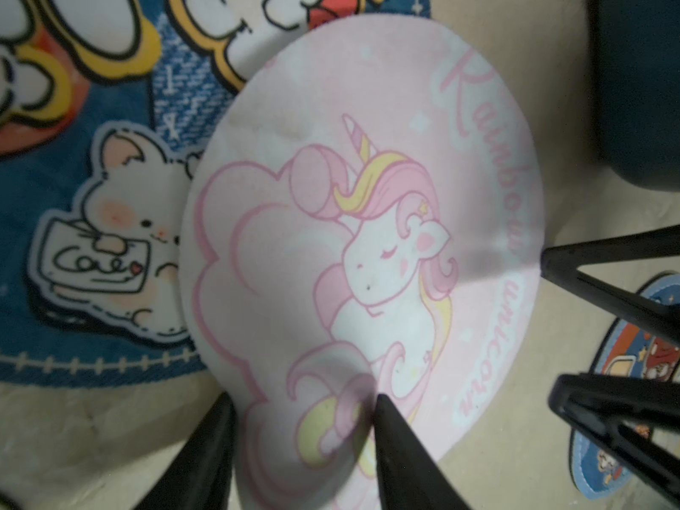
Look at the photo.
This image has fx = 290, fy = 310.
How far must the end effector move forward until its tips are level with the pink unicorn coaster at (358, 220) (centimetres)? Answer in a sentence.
Projected onto the approach axis, the distance from the fingertips to the pink unicorn coaster at (358, 220) comes to 2.6 cm.
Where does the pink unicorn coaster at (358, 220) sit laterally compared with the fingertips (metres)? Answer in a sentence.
To line the gripper up with the pink unicorn coaster at (358, 220), it needs to move 0.014 m to the right.
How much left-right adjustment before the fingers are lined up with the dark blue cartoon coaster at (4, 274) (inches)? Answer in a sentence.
Seen from the wrist camera, the dark blue cartoon coaster at (4, 274) is offset from the fingertips by 2.8 in to the left.
